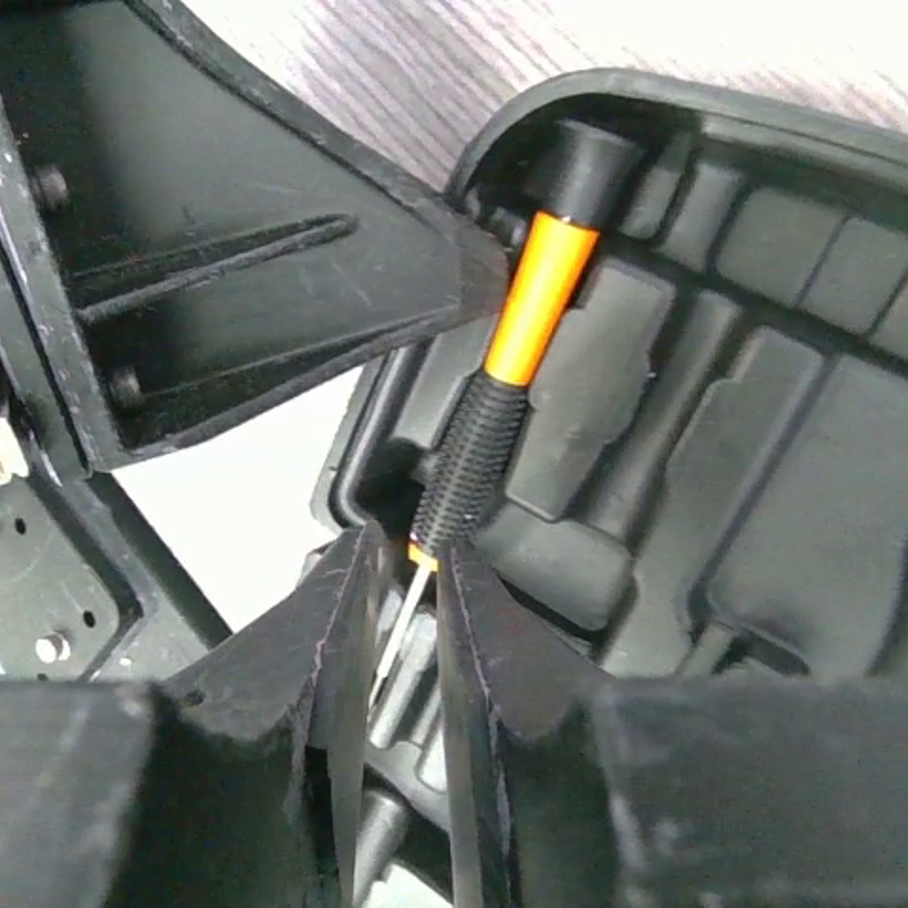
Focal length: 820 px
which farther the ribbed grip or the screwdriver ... the ribbed grip
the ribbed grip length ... 4 cm
